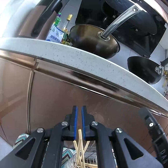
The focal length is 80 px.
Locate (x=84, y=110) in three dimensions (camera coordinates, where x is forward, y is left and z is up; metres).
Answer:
(0.113, -0.001, -0.038)

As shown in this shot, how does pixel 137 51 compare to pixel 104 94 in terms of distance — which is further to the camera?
pixel 137 51

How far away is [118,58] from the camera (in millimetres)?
743

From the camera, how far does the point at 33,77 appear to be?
0.185 m

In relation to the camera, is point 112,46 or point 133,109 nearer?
point 133,109

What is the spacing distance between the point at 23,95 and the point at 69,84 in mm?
157

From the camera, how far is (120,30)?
1.921 feet

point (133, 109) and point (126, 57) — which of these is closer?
point (133, 109)

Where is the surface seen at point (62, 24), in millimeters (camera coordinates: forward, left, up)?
(442, 143, 431)

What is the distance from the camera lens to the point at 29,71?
0.595ft

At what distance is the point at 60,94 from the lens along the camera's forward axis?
7.69 inches

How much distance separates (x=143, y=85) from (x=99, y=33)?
0.275 m

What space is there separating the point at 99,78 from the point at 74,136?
5.69 inches

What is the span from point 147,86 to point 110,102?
13.4 cm

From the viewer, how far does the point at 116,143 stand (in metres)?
0.052

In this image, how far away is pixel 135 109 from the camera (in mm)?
210

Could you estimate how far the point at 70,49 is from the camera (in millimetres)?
167
